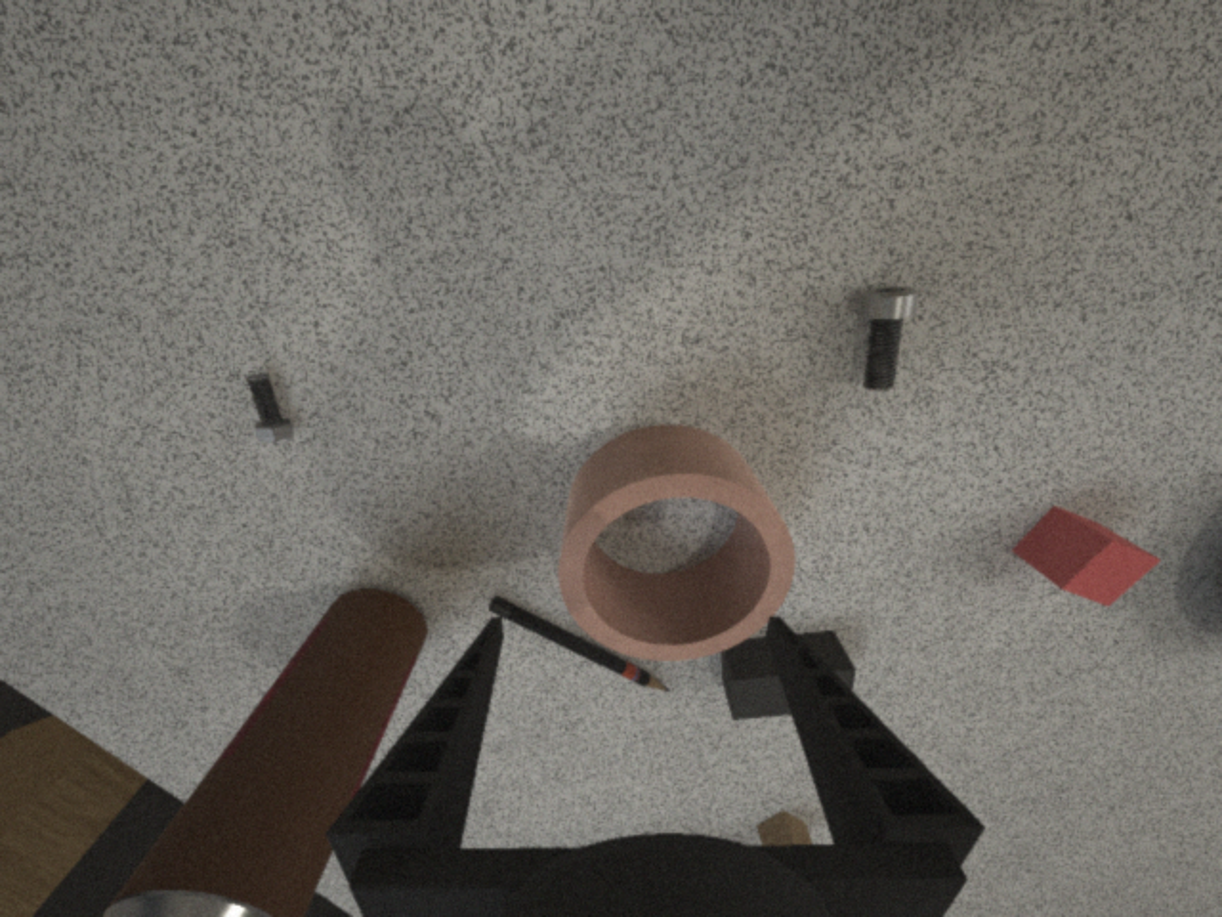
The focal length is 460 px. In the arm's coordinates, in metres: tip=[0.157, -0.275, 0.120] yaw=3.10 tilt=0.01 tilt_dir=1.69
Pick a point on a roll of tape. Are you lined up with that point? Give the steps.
Roll of tape: at (684, 597)
Spot straight below the gripper: (624, 492)
Offset right in the image: about 0.030 m
Offset up in the image: about -0.049 m
Image right, in the arm's axes = (cos(yaw), sin(yaw)) = (cos(3.10), sin(3.10)) = (-0.999, 0.042)
Image up, in the arm's axes = (-sin(yaw), cos(yaw)) = (-0.042, -0.999)
Move = offset right * image right + offset up * image up = 0.030 * (-0.999, 0.042) + (-0.049) * (-0.042, -0.999) = (-0.028, 0.050) m
New position = tip + move = (0.157, -0.275) + (-0.028, 0.050) = (0.129, -0.225) m
Length of the move = sqrt((-0.028)^2 + 0.050^2) = 0.057 m
Lined up (within 0.02 m)? 0.057 >= 0.02, so no
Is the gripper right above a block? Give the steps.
Block: at (762, 679)
Spot straight below the gripper: (624, 492)
Offset right in the image: about 0.074 m
Offset up in the image: about -0.099 m
Image right, in the arm's axes = (cos(yaw), sin(yaw)) = (cos(3.10), sin(3.10)) = (-0.999, 0.042)
Image up, in the arm's axes = (-sin(yaw), cos(yaw)) = (-0.042, -0.999)
Move = offset right * image right + offset up * image up = 0.074 * (-0.999, 0.042) + (-0.099) * (-0.042, -0.999) = (-0.070, 0.102) m
New position = tip + move = (0.157, -0.275) + (-0.070, 0.102) = (0.087, -0.173) m
Length of the move = sqrt((-0.070)^2 + 0.102^2) = 0.124 m
Lined up (within 0.02 m)? 0.124 >= 0.02, so no
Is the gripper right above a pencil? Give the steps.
Pencil: at (573, 642)
Spot straight below the gripper: (624, 492)
Offset right in the image: about -0.027 m
Offset up in the image: about -0.093 m
Image right, in the arm's axes = (cos(yaw), sin(yaw)) = (cos(3.10), sin(3.10)) = (-0.999, 0.042)
Image up, in the arm's axes = (-sin(yaw), cos(yaw)) = (-0.042, -0.999)
Move = offset right * image right + offset up * image up = -0.027 * (-0.999, 0.042) + (-0.093) * (-0.042, -0.999) = (0.031, 0.092) m
New position = tip + move = (0.157, -0.275) + (0.031, 0.092) = (0.188, -0.183) m
Length of the move = sqrt(0.031^2 + 0.092^2) = 0.097 m
Lined up (within 0.02 m)? 0.097 >= 0.02, so no
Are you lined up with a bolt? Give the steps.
Bolt: at (884, 333)
Spot straight below the gripper: (624, 492)
Offset right in the image: about 0.099 m
Offset up in the image: about 0.079 m
Image right, in the arm's axes = (cos(yaw), sin(yaw)) = (cos(3.10), sin(3.10)) = (-0.999, 0.042)
Image up, in the arm's axes = (-sin(yaw), cos(yaw)) = (-0.042, -0.999)
Move = offset right * image right + offset up * image up = 0.099 * (-0.999, 0.042) + 0.079 * (-0.042, -0.999) = (-0.102, -0.075) m
New position = tip + move = (0.157, -0.275) + (-0.102, -0.075) = (0.055, -0.350) m
Length of the move = sqrt((-0.102)^2 + (-0.075)^2) = 0.127 m
Lined up (within 0.02 m)? 0.127 >= 0.02, so no
